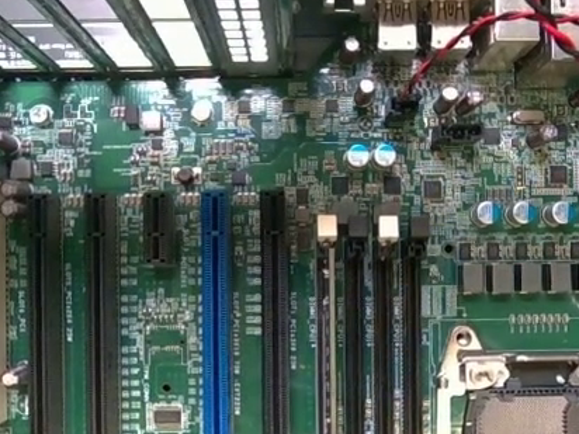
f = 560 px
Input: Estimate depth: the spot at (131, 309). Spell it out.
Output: twenty centimetres
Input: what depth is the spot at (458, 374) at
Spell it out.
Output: nineteen centimetres
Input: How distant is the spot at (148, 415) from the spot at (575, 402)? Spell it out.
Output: fifteen centimetres
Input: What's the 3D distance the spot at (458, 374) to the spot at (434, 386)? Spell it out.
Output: one centimetre
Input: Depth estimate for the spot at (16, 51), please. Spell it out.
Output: nineteen centimetres
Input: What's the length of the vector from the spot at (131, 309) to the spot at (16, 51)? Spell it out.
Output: nine centimetres
